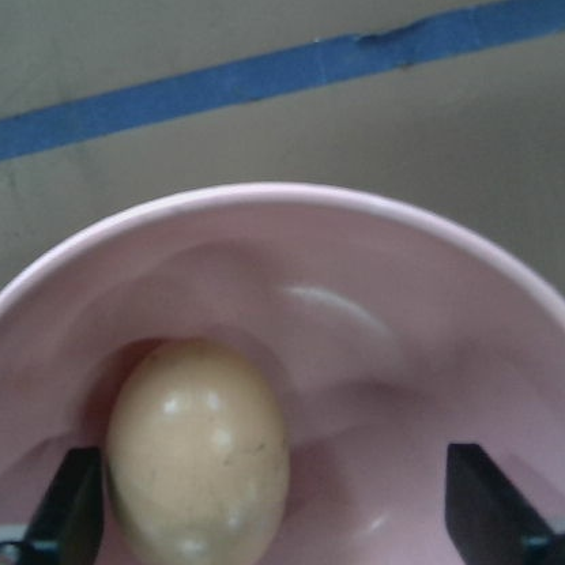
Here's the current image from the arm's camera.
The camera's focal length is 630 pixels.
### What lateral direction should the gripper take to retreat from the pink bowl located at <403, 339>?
Left.

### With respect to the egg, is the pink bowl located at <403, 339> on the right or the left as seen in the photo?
Right.

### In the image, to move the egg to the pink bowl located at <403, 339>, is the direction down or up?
Up.

